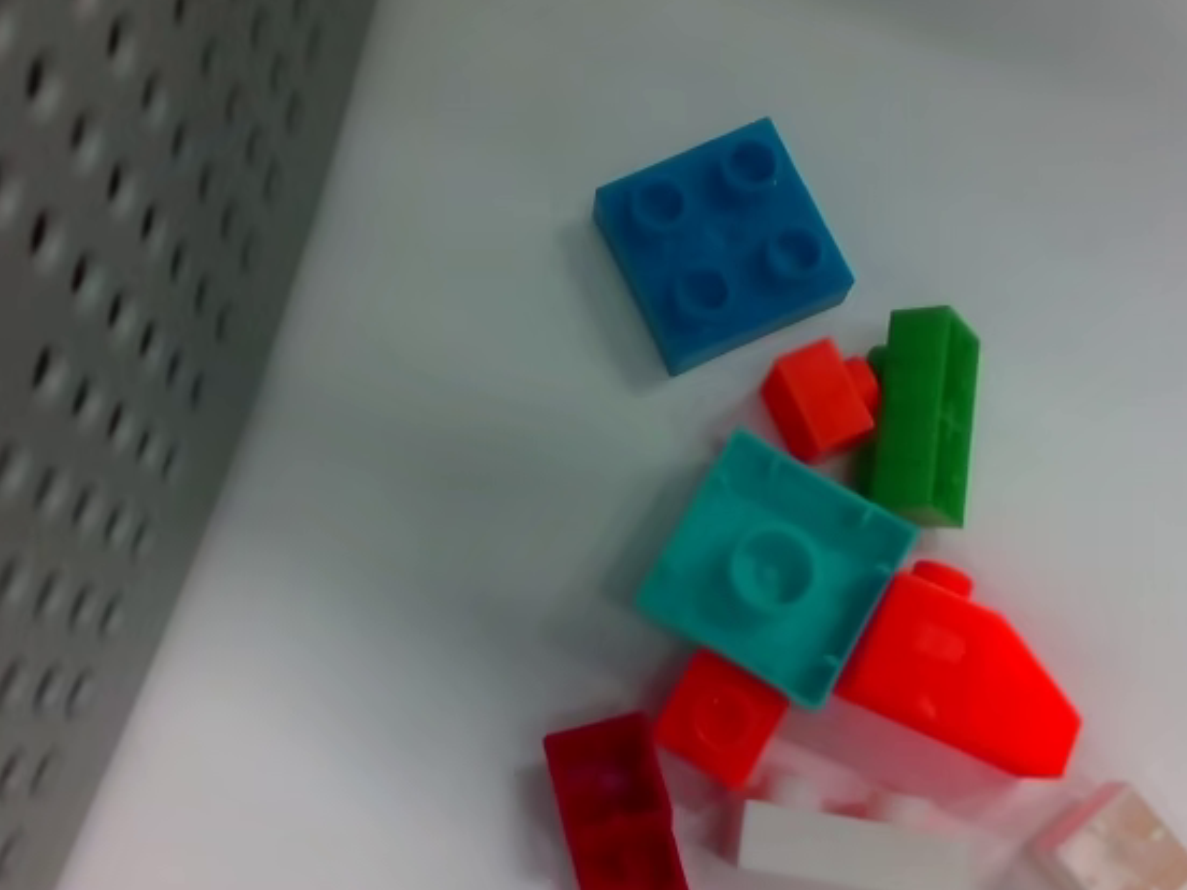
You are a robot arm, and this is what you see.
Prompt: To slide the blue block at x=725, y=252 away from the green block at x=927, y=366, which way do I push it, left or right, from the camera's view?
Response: Left.

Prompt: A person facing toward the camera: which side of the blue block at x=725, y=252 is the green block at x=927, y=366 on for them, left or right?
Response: Left.

